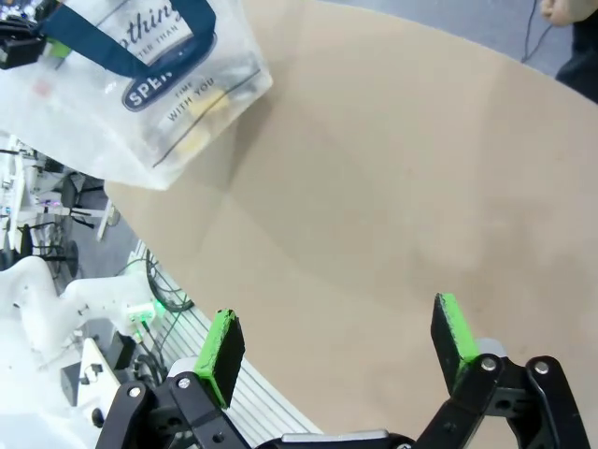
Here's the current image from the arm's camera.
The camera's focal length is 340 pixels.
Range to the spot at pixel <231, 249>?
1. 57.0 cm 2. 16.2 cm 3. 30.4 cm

1. 57.0 cm

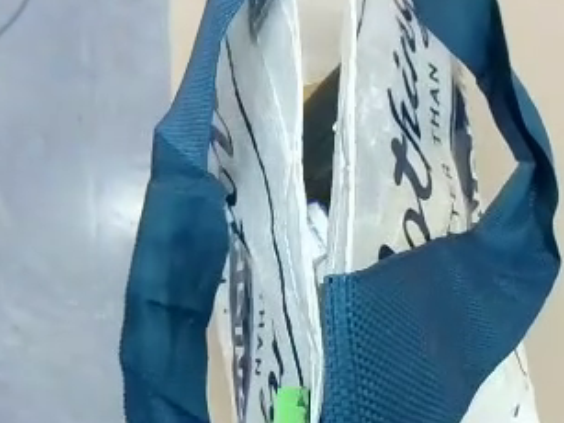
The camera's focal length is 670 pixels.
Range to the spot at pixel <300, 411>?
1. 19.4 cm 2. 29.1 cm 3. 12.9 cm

3. 12.9 cm

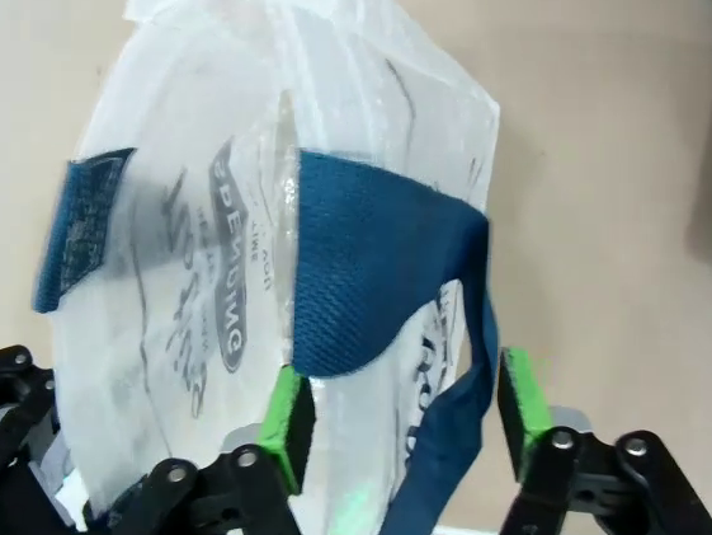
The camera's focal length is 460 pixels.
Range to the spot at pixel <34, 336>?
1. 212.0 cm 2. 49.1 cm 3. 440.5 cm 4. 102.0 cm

2. 49.1 cm

